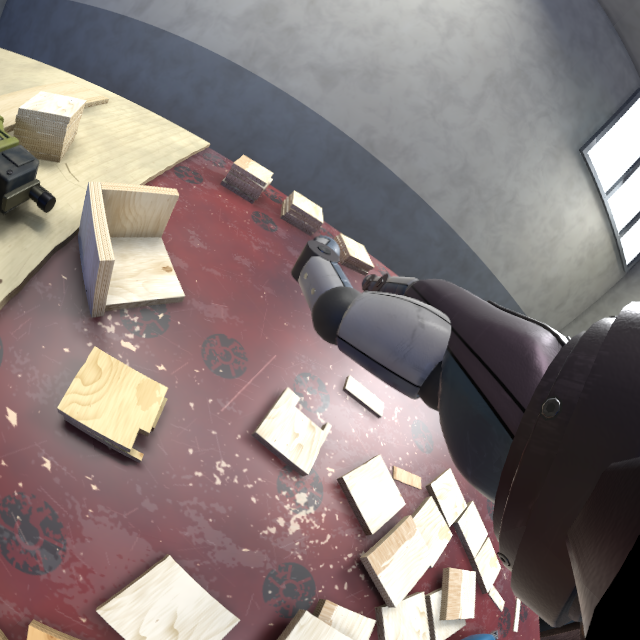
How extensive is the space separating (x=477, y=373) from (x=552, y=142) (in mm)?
2135

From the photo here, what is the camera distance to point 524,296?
2.051 m

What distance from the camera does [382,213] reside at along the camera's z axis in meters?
1.704

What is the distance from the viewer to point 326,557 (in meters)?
0.268

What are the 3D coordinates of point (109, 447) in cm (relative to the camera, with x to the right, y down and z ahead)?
(-19.0, 11.5, 21.1)

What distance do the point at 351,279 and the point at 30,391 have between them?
662 mm

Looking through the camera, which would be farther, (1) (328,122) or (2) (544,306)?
(2) (544,306)

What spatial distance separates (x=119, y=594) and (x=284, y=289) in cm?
48.9

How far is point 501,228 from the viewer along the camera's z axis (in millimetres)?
1695

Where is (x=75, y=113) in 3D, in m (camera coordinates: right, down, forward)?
(-0.390, -0.329, 0.290)

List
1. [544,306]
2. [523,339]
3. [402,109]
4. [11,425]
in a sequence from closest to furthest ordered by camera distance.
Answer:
[523,339], [11,425], [402,109], [544,306]

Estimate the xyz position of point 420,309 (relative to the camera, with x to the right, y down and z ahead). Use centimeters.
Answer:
(2.7, -0.3, 7.9)

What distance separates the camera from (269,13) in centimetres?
93.7

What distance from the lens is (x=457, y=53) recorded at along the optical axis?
1021 mm

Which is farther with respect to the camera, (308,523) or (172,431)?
(308,523)

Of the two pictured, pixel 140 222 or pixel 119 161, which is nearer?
pixel 140 222

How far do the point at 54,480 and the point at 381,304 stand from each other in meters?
0.285

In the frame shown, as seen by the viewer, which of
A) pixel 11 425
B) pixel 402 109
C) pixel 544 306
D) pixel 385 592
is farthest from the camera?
pixel 544 306

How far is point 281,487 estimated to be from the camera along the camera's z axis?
299 mm

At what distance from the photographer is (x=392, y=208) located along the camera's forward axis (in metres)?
1.679

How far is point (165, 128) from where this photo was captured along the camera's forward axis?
1.970 ft

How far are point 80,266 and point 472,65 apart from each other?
6.039ft

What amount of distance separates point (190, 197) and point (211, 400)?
402 mm
